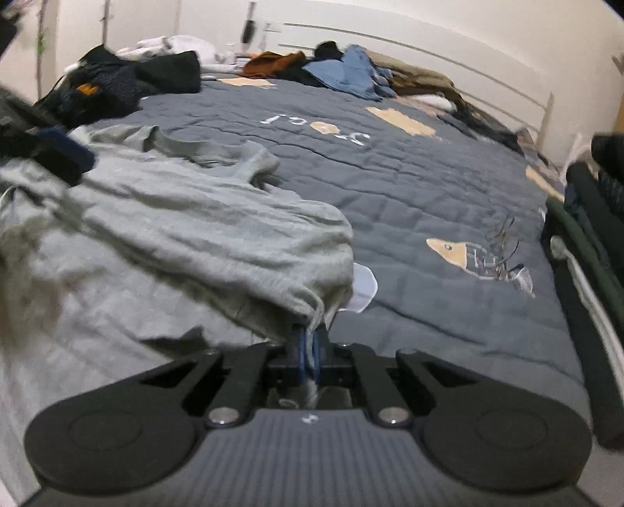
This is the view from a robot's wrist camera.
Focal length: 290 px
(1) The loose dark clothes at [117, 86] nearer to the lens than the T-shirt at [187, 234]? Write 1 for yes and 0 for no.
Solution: 0
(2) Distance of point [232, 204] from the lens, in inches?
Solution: 8.4
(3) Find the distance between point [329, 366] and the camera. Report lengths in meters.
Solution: 0.090
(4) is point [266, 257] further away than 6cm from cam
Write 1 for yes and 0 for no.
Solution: 1
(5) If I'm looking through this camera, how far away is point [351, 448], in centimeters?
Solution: 4.8
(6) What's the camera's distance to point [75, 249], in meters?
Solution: 0.175
